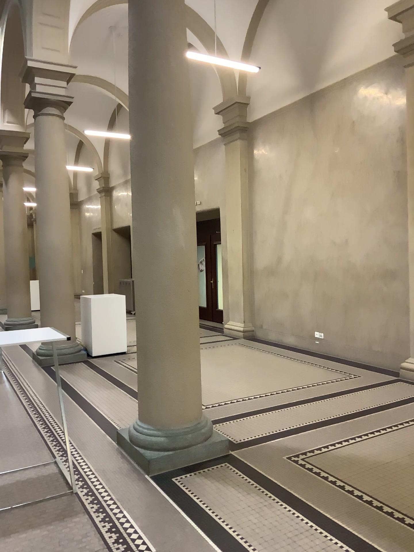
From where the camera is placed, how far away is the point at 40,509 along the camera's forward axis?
298 centimetres

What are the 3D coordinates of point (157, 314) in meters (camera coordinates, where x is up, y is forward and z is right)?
(-0.36, 3.65, -0.39)

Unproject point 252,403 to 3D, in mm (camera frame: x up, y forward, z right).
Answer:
(-1422, 4906, 492)

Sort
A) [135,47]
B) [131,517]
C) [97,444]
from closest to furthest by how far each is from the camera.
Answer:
[131,517] < [135,47] < [97,444]

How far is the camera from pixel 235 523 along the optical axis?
8.93 ft

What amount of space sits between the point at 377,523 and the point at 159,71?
3.48 meters

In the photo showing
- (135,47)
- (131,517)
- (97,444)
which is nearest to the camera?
(131,517)

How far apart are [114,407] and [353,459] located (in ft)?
8.03

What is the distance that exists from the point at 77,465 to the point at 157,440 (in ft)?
2.00

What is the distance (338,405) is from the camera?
4.82 meters

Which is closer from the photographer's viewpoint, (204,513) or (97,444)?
(204,513)

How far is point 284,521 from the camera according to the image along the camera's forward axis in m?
2.75

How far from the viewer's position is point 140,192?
11.9 ft

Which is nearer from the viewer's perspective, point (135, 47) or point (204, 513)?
point (204, 513)

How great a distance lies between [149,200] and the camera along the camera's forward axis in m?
3.62

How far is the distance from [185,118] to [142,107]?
36cm

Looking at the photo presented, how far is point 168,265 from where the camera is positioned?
3648mm

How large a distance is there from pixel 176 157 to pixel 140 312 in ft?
4.17

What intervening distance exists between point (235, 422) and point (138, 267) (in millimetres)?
1820

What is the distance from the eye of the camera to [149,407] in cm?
370

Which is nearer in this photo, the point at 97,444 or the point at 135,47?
the point at 135,47

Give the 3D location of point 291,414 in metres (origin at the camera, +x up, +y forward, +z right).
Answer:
(-1.44, 4.58, 0.85)

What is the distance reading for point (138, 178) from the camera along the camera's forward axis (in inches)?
143
